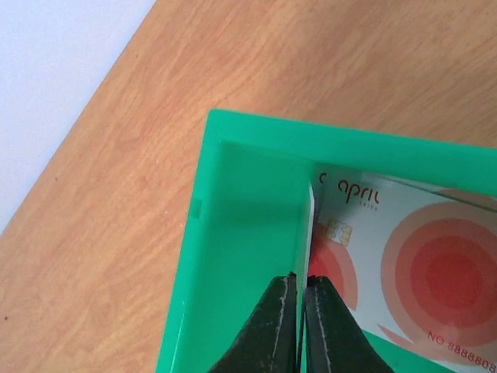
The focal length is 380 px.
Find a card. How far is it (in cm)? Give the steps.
Pixel: (442, 276)
Edges: (401, 346), (448, 198)
Apparent size = √((448 - 401)² + (346 - 198)²) = 155 px
Real size ≈ 5.7 cm
Depth = focal length × real size / apparent size = 380 × 5.7 / 155 = 14.0 cm
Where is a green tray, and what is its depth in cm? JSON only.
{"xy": [246, 225], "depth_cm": 14.4}
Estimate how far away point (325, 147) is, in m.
0.105
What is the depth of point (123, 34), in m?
0.322
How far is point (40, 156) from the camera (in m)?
0.384
